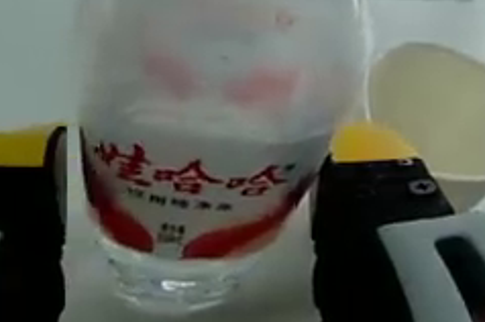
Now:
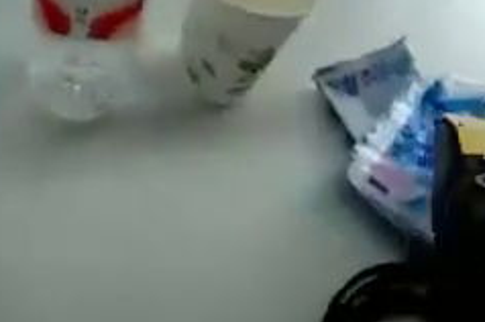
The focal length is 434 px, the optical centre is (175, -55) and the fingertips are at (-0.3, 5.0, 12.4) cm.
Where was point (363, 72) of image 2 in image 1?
out of view
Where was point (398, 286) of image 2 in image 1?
out of view
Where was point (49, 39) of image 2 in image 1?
[117, 245]
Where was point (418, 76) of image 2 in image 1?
out of view
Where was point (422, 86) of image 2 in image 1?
out of view
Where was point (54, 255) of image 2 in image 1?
out of view
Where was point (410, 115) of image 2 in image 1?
out of view
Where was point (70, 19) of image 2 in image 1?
[150, 235]
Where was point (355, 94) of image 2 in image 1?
out of view
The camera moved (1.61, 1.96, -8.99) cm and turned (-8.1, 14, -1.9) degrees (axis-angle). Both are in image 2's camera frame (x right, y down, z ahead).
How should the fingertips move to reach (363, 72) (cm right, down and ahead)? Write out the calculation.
Match in image 1: out of view, so can't triangulate
Estimated depth: about 27.5 cm
Right of the camera: about 13.2 cm
Down from the camera: about 8.9 cm
From the fingertips = (right, down, depth) - fingertips = (13.2, 8.9, 27.5) - (-0.3, 5.0, 12.4) = (13.5, 3.9, 15.1) cm
Would closing now pinch that exact spot? no
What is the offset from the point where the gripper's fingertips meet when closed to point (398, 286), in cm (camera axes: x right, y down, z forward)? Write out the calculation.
Match in image 1: out of view, so can't triangulate
Estimated depth: about 14.6 cm
Right of the camera: about 11.3 cm
Down from the camera: about 17.3 cm
From the fingertips = (right, down, depth) - fingertips = (11.3, 17.3, 14.6) - (-0.3, 5.0, 12.4) = (11.6, 12.3, 2.2) cm
Would closing now pinch that exact spot? no
